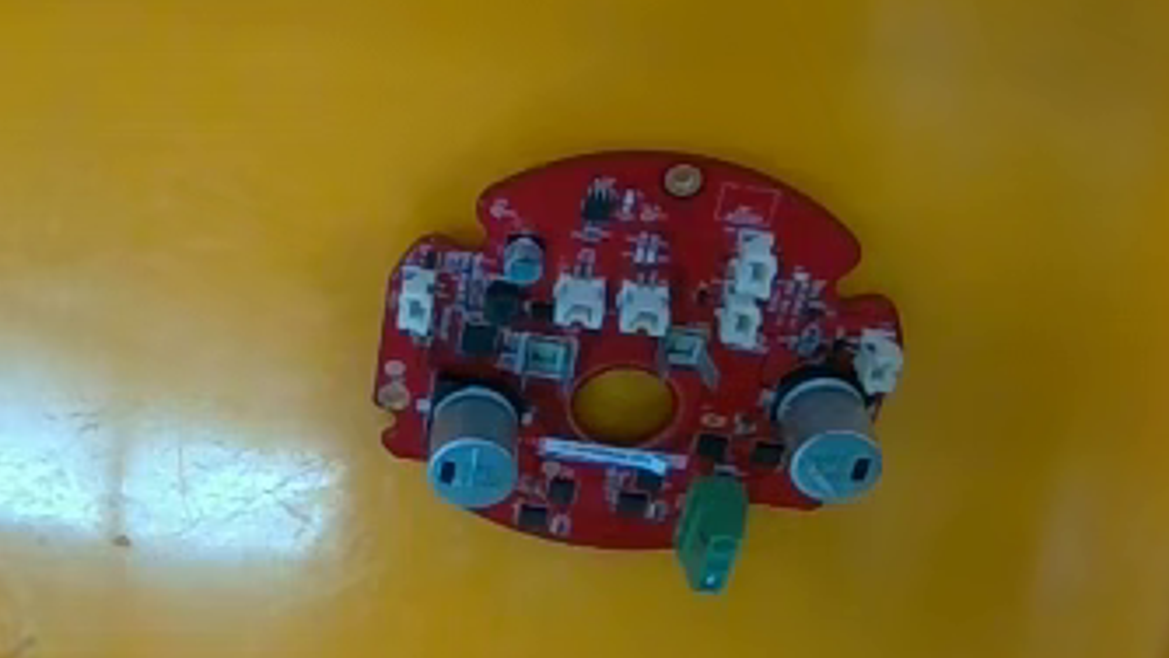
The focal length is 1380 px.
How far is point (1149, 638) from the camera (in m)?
0.278
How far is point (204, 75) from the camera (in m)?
0.236
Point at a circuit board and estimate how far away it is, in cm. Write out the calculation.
Pixel: (733, 295)
Endpoints: (379, 350), (901, 350)
Span in pixels = 901 - 379 = 522 px
Physical span ≈ 9.2 cm
Depth = focal length · physical span / span in pixels = 1380 · 9.2 / 522 = 24.3 cm
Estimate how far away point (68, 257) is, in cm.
25.0
